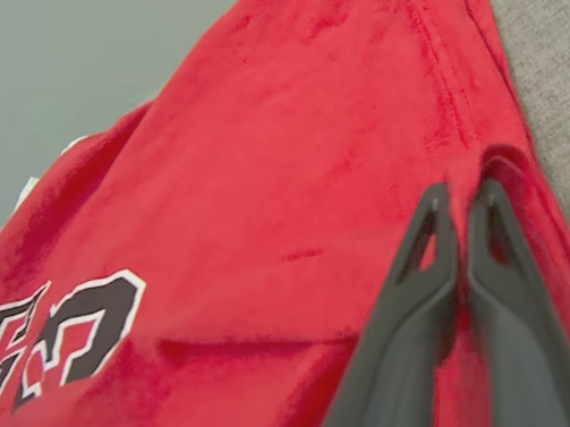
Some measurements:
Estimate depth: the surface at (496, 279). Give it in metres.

roughly 0.075 metres

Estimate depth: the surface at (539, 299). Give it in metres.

roughly 0.071 metres

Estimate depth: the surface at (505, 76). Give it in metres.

roughly 0.135 metres

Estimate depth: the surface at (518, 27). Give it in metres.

roughly 0.144 metres

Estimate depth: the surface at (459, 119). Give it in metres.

roughly 0.135 metres

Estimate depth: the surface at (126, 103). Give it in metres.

roughly 0.793 metres

